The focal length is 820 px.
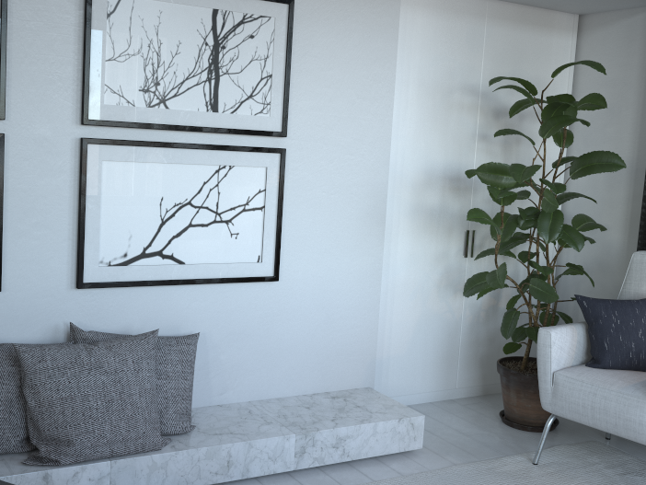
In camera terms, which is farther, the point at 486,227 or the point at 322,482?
the point at 486,227

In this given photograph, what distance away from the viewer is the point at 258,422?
3.01 metres

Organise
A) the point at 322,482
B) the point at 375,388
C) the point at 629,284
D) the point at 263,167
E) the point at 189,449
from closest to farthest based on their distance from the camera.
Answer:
the point at 189,449 < the point at 322,482 < the point at 263,167 < the point at 629,284 < the point at 375,388

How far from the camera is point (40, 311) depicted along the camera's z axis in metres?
2.77

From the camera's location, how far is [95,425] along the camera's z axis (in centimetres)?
255

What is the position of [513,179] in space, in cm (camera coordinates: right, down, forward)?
(77, -25, 331)

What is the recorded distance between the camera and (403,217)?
3645mm

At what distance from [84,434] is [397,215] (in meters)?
1.69

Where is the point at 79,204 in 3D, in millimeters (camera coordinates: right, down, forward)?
(-836, -130, 2776)

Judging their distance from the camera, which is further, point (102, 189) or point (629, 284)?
point (629, 284)

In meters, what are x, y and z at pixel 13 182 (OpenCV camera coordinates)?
(-1.02, -0.20, 2.67)

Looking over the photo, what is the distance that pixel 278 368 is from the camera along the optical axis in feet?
10.8

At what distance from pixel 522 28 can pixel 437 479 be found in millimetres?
2128

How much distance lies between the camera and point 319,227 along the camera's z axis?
3.30m

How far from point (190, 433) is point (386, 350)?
1148 millimetres

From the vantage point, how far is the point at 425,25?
357 centimetres

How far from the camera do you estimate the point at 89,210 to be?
279cm

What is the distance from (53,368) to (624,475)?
6.97 feet

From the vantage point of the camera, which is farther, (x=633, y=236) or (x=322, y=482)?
(x=633, y=236)

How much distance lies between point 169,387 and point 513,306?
5.63 ft

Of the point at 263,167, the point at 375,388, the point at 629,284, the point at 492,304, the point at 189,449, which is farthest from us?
the point at 492,304

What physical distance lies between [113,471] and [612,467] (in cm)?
189

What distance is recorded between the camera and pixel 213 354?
10.3 ft
